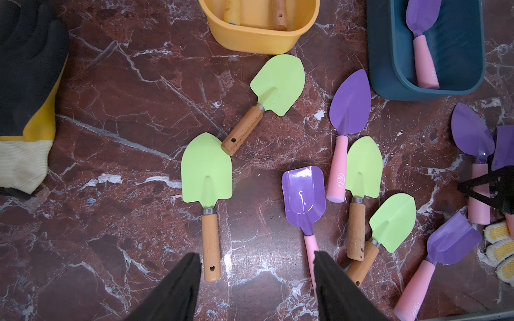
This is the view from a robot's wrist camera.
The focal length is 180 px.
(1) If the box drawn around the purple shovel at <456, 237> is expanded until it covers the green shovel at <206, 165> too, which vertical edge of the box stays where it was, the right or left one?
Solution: right
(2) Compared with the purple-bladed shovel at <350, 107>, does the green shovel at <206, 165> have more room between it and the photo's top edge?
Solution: yes
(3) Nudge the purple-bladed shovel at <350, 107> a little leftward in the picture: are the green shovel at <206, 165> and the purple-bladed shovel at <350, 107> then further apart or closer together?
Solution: closer together
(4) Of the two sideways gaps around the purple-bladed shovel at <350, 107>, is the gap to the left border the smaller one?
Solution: no
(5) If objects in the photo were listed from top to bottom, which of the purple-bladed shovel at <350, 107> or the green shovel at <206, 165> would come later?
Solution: the green shovel
